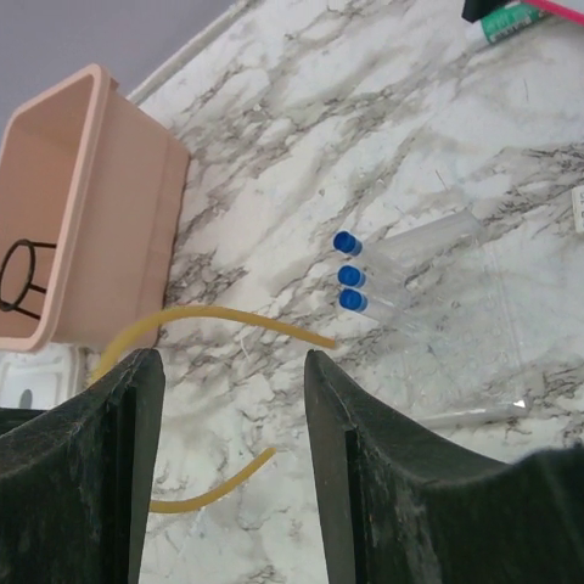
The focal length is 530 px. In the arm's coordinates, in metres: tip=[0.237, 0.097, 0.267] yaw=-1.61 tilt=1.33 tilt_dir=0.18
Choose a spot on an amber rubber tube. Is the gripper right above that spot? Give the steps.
Amber rubber tube: at (191, 504)
Spot straight below the gripper: (514, 435)
Error right in the image ~ -0.291 m
Error up in the image ~ -0.039 m
Image right, in the arm's axes = (cos(yaw), sin(yaw)) = (cos(-1.61), sin(-1.61)) = (-0.039, -0.999)
Image up, in the arm's axes = (-sin(yaw), cos(yaw)) = (0.999, -0.039)
Move = error right * image right + error up * image up = -0.291 * (-0.039, -0.999) + (-0.039) * (0.999, -0.039) = (-0.028, 0.292) m
New position = tip + move = (0.237, 0.097) + (-0.028, 0.292) = (0.209, 0.389) m
Distance to move = sqrt((-0.028)**2 + 0.292**2) = 0.293 m
Lined up (within 0.02 m)? 0.293 >= 0.02, so no
